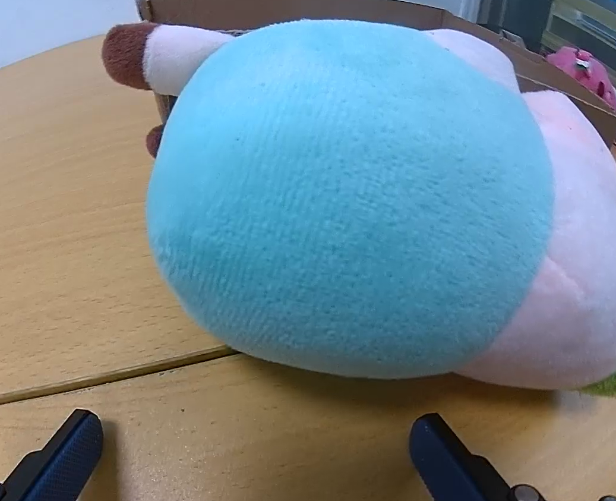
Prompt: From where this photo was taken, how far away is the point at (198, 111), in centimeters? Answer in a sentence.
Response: The depth is 7.0 centimeters.

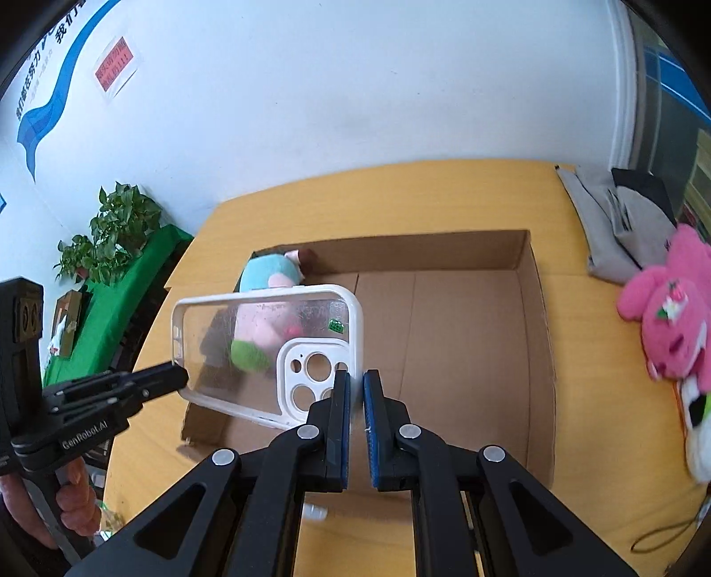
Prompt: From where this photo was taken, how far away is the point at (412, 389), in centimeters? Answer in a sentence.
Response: The depth is 33.2 centimeters.

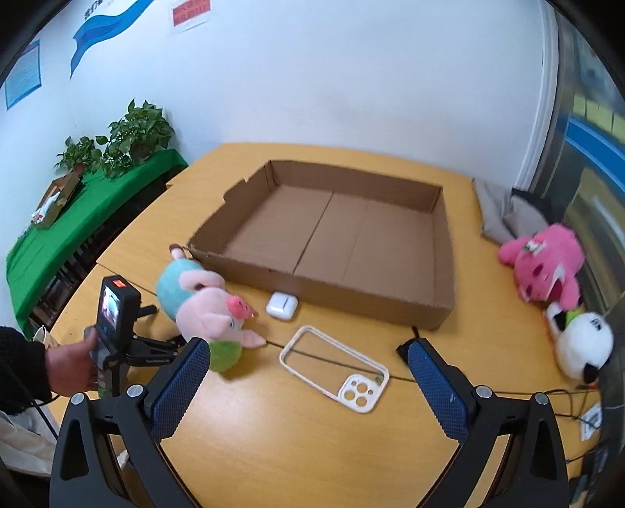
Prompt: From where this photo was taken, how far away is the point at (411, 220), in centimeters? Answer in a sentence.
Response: The depth is 52.9 centimeters.

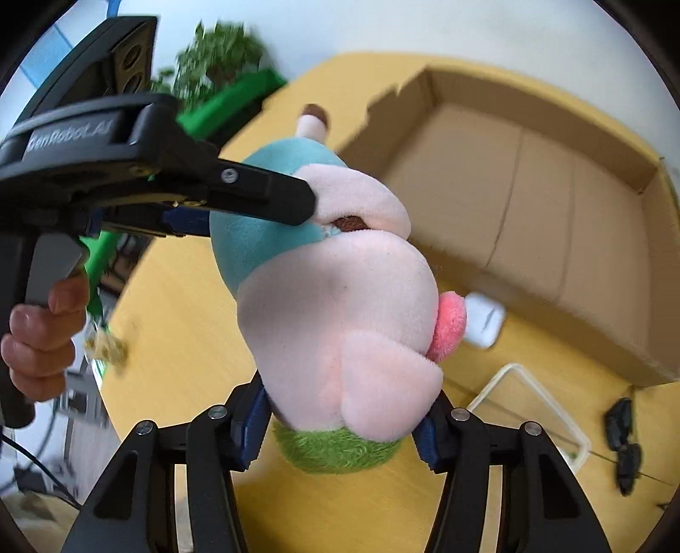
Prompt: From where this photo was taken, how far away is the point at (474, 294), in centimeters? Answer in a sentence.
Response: The depth is 22.4 centimeters.

